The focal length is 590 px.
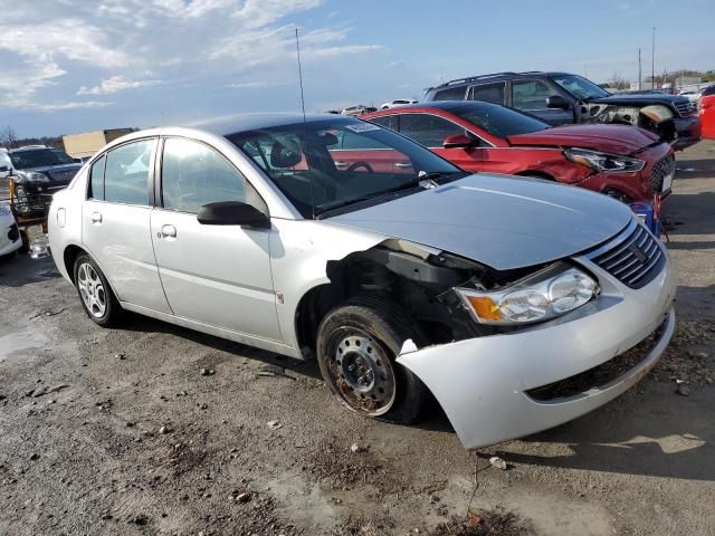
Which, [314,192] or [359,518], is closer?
[359,518]

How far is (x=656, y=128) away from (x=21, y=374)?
9.85 m

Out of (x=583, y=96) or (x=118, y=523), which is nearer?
(x=118, y=523)

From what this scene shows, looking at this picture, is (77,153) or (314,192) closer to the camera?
(314,192)

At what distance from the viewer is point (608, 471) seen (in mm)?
2660

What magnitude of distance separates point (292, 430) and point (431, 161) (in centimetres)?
213

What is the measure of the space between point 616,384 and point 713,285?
2.62 metres

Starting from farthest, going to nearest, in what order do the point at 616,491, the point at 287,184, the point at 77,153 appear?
1. the point at 77,153
2. the point at 287,184
3. the point at 616,491

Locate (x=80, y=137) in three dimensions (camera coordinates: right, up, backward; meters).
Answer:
(-11.62, 5.47, -24.78)

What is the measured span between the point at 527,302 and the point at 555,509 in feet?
2.87

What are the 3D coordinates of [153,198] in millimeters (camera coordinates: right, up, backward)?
(-1429, 489, -4133)

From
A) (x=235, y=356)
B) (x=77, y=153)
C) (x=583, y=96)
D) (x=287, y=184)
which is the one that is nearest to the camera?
(x=287, y=184)

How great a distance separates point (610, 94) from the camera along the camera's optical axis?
417 inches

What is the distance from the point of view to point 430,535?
7.84 ft

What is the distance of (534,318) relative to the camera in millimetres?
2561

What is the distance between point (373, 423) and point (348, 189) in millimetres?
1402

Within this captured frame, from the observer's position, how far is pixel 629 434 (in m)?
2.89

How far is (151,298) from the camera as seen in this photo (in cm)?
438

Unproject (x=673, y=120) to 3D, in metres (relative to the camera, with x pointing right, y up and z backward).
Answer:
(5.33, 2.50, -9.96)

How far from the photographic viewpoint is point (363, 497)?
8.75 ft

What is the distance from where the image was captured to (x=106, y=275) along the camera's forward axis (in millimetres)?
4742

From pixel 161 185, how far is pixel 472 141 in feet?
11.2

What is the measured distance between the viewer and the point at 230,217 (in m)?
3.25
